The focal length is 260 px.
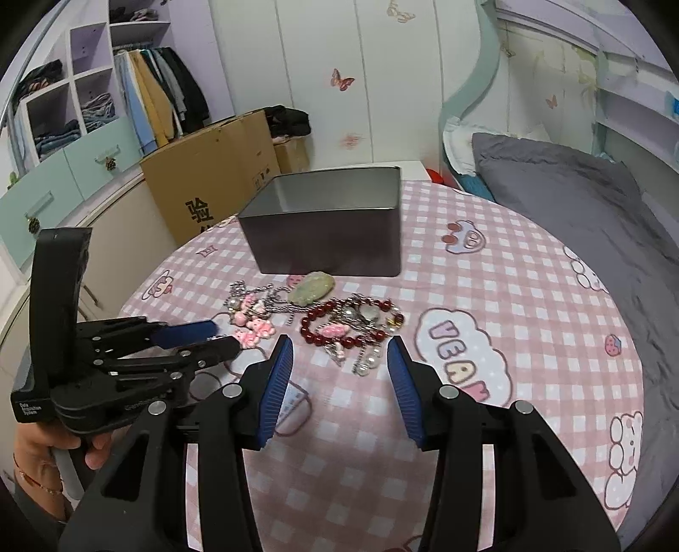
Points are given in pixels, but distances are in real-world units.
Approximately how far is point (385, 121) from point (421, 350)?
135.2 centimetres

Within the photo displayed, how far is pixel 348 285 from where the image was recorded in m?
0.23

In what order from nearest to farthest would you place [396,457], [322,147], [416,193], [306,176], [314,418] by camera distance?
[396,457], [314,418], [306,176], [416,193], [322,147]

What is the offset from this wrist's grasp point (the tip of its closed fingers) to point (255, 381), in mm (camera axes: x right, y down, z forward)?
(-29, -1, -47)

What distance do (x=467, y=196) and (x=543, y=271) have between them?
0.532ft

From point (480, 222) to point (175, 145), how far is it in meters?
0.89

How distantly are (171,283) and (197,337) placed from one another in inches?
5.21

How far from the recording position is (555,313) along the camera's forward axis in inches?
6.48

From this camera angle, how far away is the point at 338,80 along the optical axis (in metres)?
1.06

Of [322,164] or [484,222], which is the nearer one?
[484,222]

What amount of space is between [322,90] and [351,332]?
1361 millimetres

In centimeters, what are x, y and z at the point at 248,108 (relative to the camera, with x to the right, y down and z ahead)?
(-50.2, -93.5, 118.1)

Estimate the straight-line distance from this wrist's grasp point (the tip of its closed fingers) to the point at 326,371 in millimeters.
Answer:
51

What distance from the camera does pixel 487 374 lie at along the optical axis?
0.15 meters

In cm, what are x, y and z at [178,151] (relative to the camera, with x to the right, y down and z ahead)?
(-53.5, -41.7, 68.5)

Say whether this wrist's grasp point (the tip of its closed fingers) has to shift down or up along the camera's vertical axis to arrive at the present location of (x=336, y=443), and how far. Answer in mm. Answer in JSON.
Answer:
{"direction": "down", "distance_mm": 61}

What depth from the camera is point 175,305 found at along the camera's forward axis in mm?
245

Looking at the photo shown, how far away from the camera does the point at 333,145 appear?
1.32 metres

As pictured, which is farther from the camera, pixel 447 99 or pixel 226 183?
pixel 447 99

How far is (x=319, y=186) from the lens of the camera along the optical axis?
0.778 feet

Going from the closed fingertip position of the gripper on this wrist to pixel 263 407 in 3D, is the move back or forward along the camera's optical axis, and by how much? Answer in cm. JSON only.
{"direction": "back", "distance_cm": 5.9}

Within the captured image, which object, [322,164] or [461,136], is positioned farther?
[322,164]

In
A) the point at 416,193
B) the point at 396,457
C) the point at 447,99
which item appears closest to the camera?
the point at 396,457

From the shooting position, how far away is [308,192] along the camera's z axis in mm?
228

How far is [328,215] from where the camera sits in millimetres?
198

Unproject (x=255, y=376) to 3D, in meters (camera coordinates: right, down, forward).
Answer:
(-0.029, 0.035, 0.084)

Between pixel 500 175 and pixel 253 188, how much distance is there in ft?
2.97
